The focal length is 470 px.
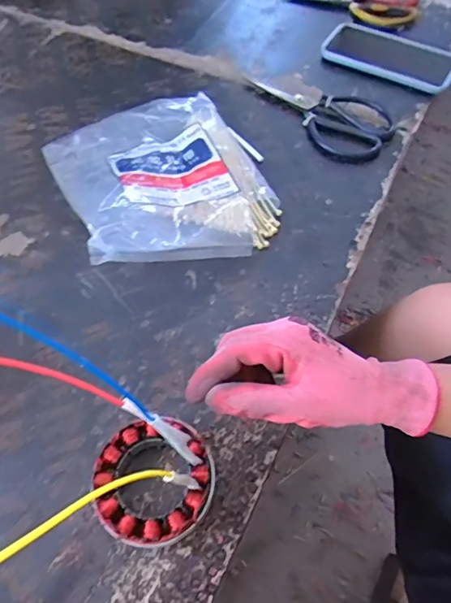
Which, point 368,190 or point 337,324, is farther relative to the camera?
point 337,324

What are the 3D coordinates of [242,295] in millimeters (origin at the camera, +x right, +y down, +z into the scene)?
(17, -6, 448)

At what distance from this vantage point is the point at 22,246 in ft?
1.585

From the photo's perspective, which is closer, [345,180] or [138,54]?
[345,180]

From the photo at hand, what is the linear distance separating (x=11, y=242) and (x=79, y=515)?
0.921 ft

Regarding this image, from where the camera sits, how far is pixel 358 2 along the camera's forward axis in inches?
26.22

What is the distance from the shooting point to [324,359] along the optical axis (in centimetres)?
30.1

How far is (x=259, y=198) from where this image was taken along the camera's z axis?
49.2 cm

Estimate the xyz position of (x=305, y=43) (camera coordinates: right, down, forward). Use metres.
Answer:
(0.108, -0.347, 0.635)

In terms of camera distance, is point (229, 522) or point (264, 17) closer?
point (229, 522)

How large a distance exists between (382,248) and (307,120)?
24.99 inches

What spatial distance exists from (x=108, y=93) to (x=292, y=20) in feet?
0.956

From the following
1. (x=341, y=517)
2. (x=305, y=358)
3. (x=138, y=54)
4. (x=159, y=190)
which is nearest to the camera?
(x=305, y=358)

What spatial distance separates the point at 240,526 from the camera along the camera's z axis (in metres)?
0.347

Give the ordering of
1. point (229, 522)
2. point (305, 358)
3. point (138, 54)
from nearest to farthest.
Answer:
point (305, 358) < point (229, 522) < point (138, 54)

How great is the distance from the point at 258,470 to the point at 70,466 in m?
0.149

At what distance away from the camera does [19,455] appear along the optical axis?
0.380 meters

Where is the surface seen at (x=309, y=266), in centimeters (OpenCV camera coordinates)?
(8.2, -3.4, 46.1)

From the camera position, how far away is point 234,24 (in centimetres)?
67.9

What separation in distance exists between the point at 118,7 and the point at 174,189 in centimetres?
42.2

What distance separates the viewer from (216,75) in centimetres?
60.8

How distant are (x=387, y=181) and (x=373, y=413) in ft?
0.966

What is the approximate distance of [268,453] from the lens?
0.373 m
